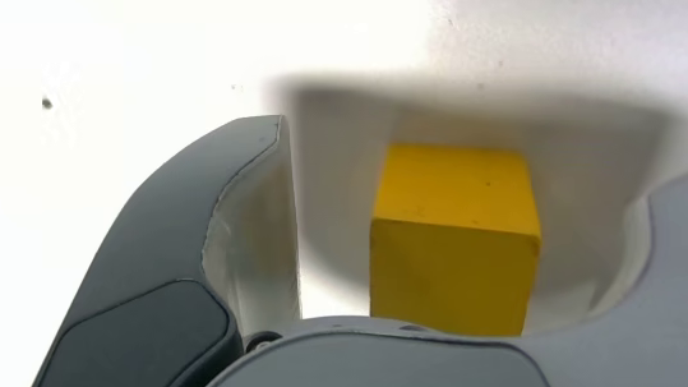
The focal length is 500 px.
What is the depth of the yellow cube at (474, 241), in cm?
11.2
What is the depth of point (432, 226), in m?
0.117
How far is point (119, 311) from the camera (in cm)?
7.1
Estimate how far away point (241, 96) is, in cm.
16.3
